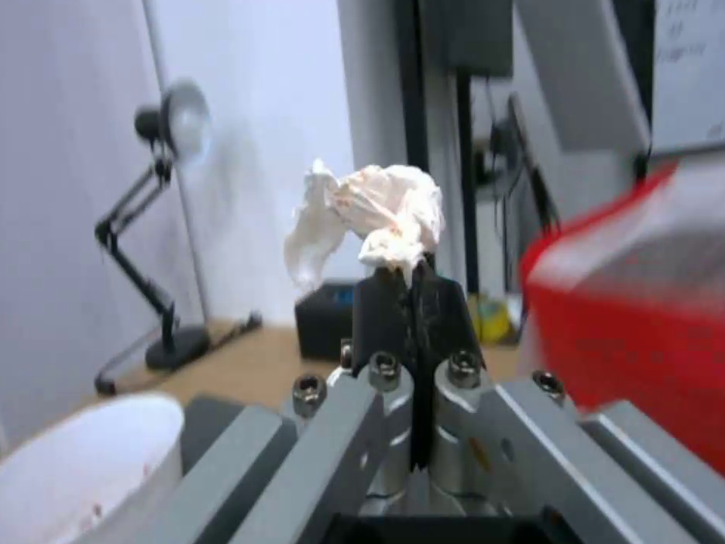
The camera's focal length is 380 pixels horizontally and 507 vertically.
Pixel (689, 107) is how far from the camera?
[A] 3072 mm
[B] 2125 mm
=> B
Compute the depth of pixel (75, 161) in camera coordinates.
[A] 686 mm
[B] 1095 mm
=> B
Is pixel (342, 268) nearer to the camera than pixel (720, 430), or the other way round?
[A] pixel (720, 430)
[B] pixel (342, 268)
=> A
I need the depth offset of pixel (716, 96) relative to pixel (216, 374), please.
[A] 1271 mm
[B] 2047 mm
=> A
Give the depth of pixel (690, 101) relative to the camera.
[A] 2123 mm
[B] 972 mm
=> A
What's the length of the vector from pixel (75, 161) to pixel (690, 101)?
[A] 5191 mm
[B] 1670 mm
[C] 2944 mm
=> C
